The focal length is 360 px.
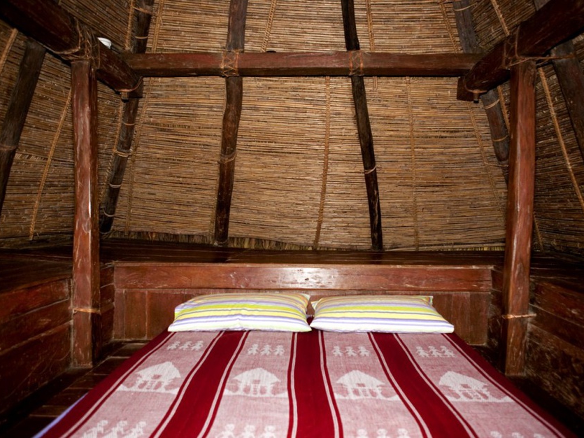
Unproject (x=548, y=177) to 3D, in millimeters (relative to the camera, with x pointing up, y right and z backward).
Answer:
(314, 1934, -2670)

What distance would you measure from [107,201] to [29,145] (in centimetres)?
83

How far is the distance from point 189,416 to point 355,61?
2.22 meters

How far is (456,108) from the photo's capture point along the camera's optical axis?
2.87 metres

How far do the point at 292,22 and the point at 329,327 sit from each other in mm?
2187

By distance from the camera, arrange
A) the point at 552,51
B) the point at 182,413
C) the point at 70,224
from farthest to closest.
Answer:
the point at 70,224
the point at 552,51
the point at 182,413

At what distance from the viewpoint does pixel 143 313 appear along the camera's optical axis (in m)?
2.47

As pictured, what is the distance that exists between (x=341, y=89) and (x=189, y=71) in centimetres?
116

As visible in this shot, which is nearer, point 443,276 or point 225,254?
point 443,276

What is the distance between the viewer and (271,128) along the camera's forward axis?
302 cm

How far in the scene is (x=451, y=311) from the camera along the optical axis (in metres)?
2.45

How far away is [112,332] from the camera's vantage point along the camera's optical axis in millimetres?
2420

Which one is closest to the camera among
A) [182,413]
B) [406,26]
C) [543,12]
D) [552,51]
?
[182,413]

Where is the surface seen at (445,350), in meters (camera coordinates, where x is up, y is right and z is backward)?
(-0.65, 0.76, -1.75)

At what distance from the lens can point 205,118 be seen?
3020mm

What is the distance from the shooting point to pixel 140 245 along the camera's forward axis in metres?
3.20

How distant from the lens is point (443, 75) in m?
2.50

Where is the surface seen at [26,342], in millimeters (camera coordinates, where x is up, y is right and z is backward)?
(-583, -1251, -1748)

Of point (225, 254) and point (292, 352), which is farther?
point (225, 254)

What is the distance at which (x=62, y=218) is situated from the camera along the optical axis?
314 cm

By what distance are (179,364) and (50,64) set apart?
211 cm

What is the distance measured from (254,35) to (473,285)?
241 centimetres
